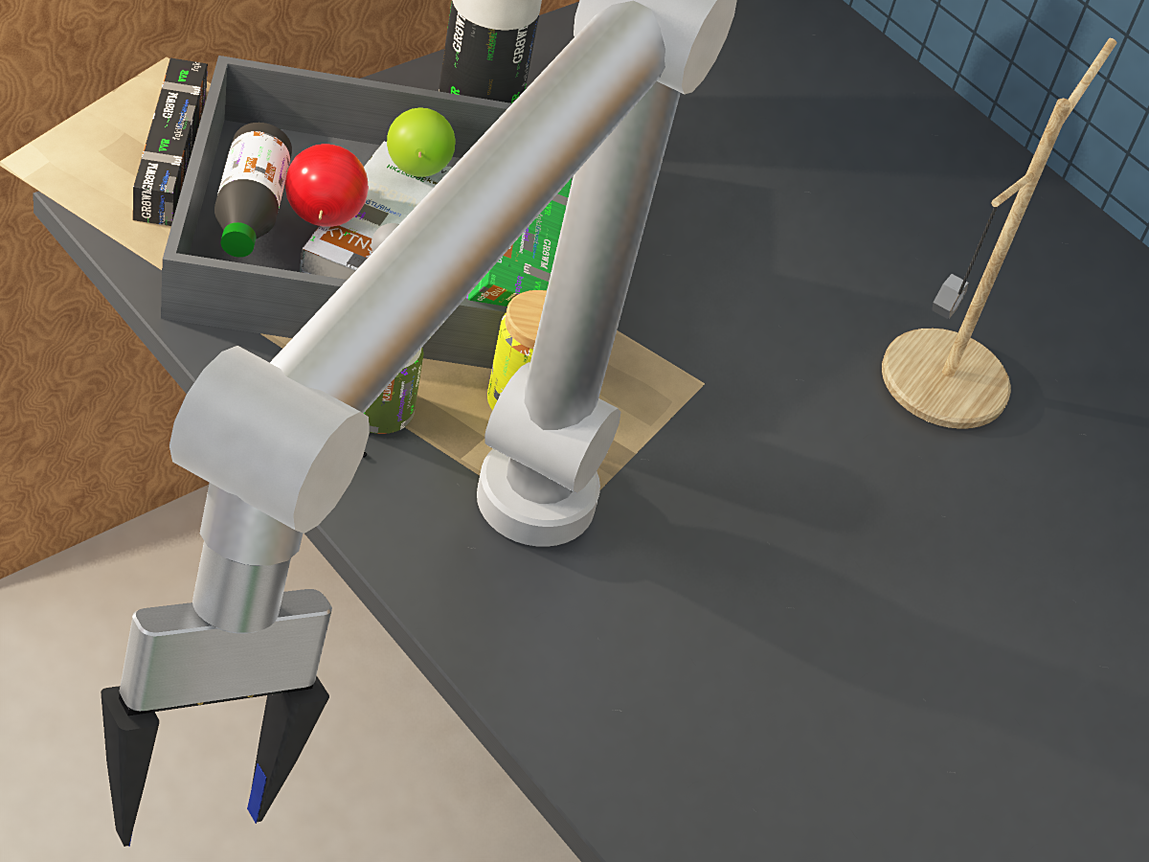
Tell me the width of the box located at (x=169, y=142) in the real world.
0.04m

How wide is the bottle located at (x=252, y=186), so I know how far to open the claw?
0.06m

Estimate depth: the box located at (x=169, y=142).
1.99m

